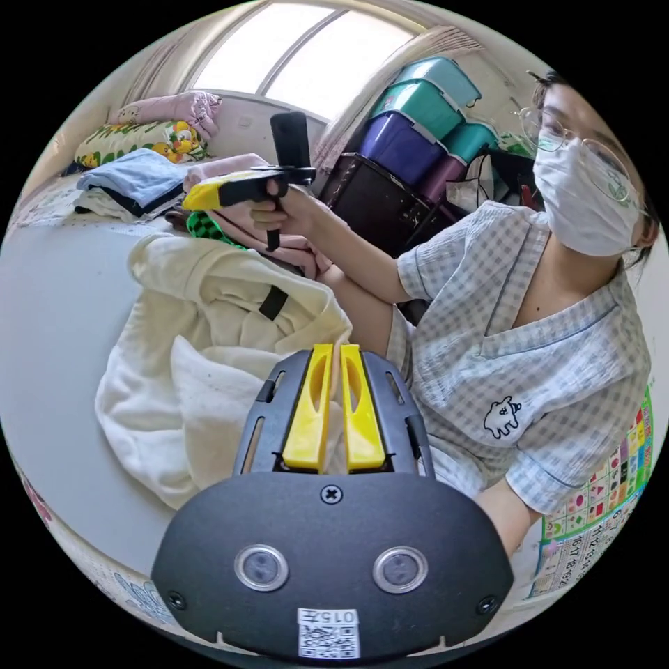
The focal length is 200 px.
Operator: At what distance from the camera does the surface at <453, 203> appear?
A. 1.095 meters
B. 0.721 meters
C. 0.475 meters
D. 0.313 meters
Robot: B. 0.721 meters
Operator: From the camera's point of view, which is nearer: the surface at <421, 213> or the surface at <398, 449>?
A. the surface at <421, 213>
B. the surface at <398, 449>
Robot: B. the surface at <398, 449>
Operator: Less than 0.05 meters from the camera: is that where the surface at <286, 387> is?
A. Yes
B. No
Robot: B. No
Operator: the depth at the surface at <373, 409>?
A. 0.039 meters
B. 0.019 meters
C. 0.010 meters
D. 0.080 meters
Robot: D. 0.080 meters
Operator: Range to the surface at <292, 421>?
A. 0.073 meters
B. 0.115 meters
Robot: A. 0.073 meters
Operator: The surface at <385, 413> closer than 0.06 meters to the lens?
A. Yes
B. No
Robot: B. No
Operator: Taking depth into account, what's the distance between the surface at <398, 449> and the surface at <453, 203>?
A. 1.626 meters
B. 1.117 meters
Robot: B. 1.117 meters
